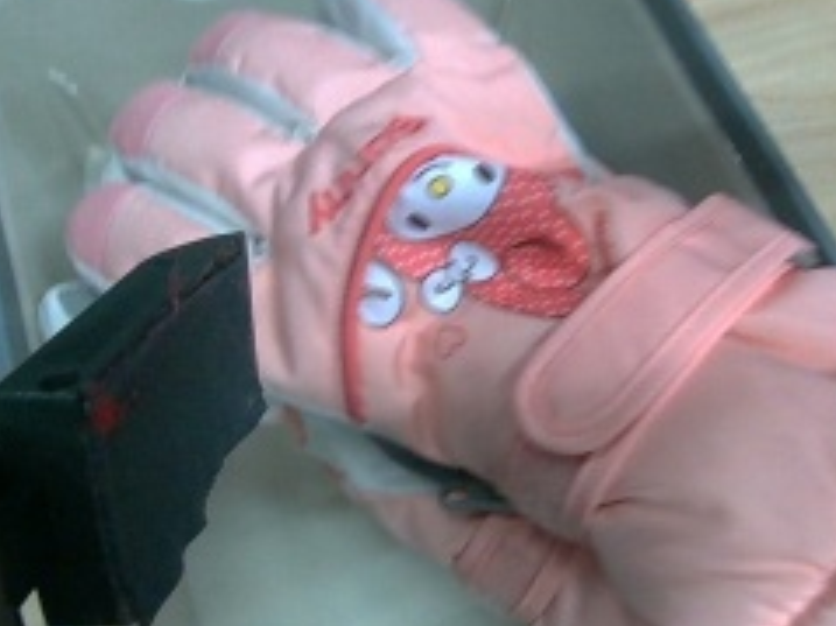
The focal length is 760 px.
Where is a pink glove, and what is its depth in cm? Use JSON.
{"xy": [578, 333], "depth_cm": 14.0}
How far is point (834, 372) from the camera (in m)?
0.121
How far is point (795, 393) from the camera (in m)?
0.118
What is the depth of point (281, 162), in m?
0.164
